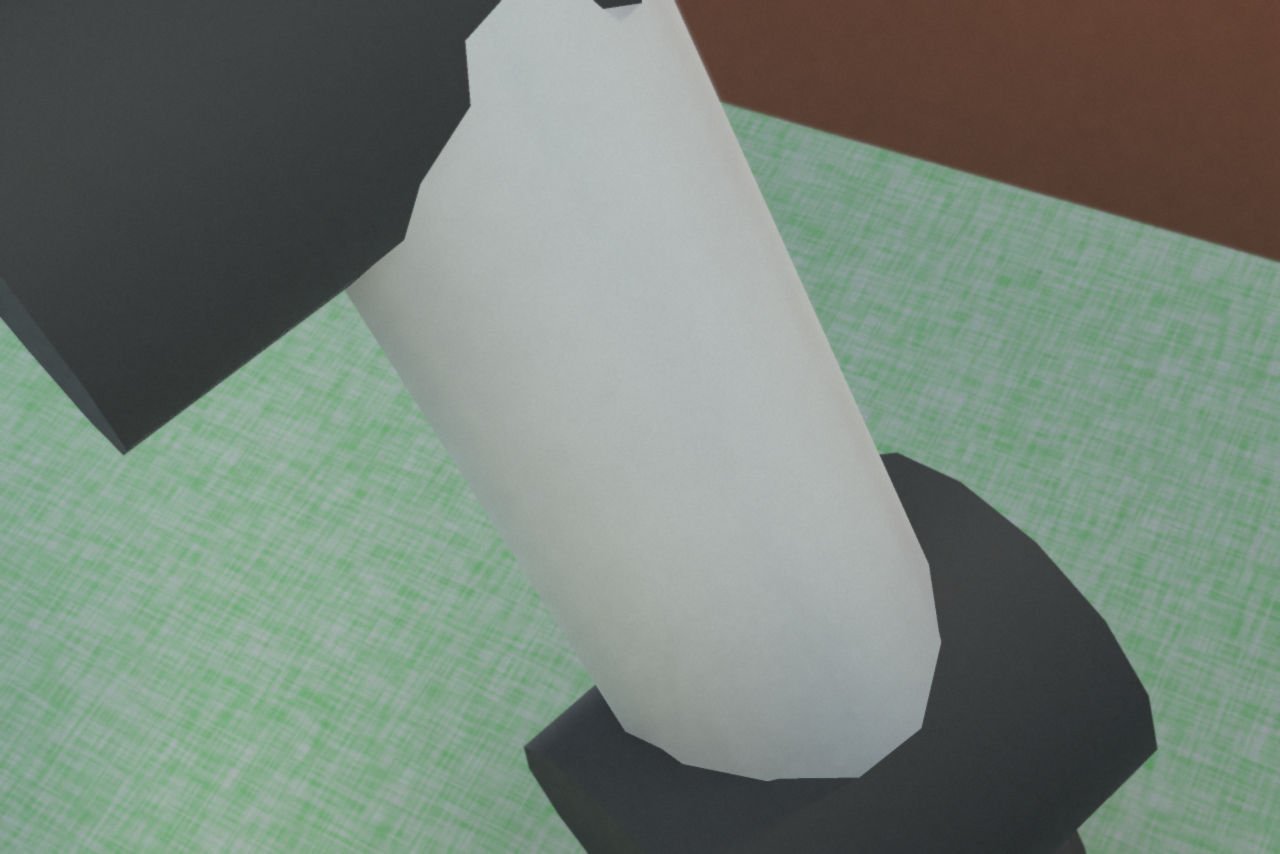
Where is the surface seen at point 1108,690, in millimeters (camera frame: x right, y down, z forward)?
(92, 52, 352)

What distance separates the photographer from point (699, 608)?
1.009 feet

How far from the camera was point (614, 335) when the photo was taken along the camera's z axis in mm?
274

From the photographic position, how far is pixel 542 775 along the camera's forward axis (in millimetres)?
378

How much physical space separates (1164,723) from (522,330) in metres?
0.300

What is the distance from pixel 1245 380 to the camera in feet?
1.838

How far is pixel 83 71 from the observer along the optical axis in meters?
0.220

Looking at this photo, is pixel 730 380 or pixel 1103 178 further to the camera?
pixel 1103 178

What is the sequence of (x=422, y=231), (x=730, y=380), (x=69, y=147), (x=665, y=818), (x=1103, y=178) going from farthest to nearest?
1. (x=1103, y=178)
2. (x=665, y=818)
3. (x=730, y=380)
4. (x=422, y=231)
5. (x=69, y=147)

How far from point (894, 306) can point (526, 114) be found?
1.174ft

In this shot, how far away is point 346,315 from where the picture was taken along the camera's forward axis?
63.2 cm

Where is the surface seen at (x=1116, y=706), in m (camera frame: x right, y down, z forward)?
(0.094, 0.055, 0.354)

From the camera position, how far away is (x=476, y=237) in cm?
26.2

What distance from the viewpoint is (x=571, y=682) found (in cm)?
53.9

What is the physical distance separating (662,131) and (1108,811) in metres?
0.296

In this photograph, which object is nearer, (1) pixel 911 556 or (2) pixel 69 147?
(2) pixel 69 147

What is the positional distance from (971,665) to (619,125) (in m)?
0.139

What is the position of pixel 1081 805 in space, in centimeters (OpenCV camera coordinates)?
(8.9, 7.6, 36.1)

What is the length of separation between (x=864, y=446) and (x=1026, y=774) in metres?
0.075

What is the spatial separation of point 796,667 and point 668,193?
0.309 feet

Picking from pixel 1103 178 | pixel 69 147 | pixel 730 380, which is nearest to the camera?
pixel 69 147

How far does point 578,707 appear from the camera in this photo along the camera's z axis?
36.9 cm

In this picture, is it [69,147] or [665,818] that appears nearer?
[69,147]
